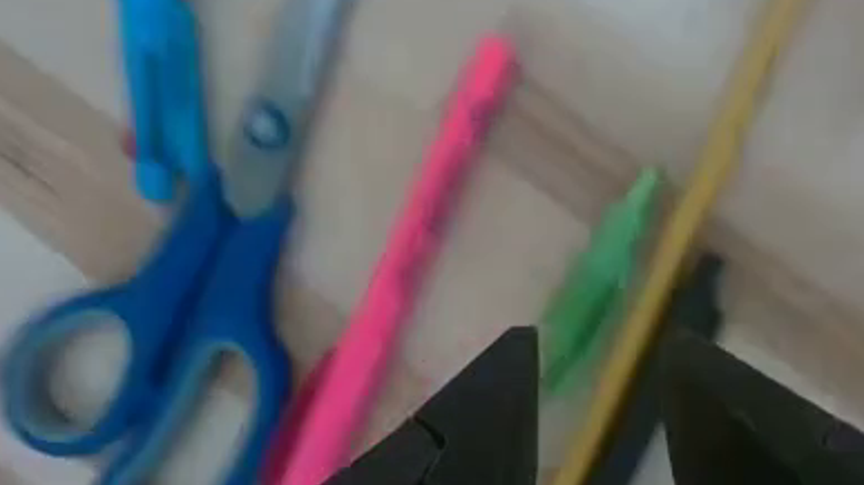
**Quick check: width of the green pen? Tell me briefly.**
Just about 13 mm.

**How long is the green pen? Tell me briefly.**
Estimated 57 mm.

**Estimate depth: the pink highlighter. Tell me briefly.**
Its depth is about 177 mm.

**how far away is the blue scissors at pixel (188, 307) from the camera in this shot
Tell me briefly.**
183 mm, roughly.

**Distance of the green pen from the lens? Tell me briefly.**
Approximately 171 mm.

